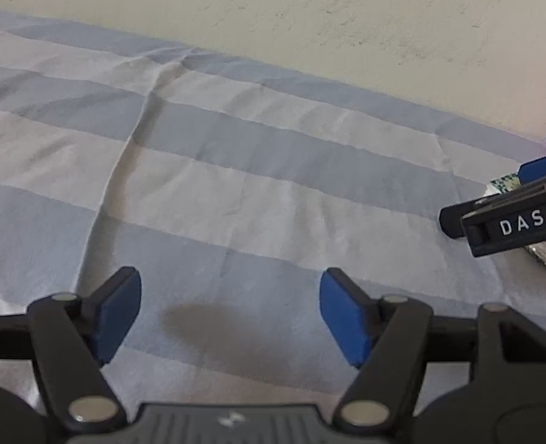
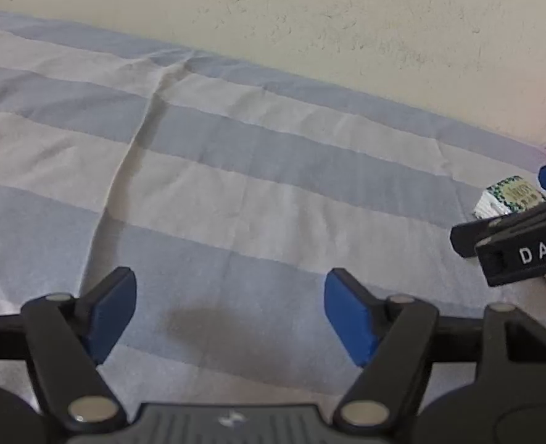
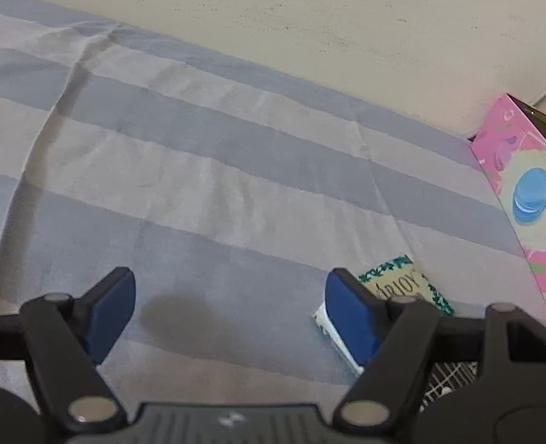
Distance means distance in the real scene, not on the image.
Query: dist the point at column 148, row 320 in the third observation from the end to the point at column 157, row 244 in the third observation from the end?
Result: 41 mm
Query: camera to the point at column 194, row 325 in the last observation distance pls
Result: 174 mm
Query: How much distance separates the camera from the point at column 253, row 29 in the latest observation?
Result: 385 mm
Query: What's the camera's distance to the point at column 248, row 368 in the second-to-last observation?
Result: 168 mm
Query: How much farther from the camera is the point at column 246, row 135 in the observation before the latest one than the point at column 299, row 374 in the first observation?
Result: 121 mm
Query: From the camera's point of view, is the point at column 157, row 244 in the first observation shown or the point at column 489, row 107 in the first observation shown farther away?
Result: the point at column 489, row 107 in the first observation shown
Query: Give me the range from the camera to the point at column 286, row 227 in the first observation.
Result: 229 mm
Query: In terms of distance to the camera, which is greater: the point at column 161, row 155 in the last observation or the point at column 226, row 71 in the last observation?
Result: the point at column 226, row 71 in the last observation
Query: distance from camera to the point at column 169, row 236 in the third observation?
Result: 202 mm
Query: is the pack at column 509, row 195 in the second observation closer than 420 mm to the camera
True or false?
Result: true
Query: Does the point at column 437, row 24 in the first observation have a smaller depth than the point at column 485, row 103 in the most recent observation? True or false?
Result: true
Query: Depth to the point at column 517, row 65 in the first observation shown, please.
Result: 377 mm
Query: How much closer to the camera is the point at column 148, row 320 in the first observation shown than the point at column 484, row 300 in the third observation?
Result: 87 mm
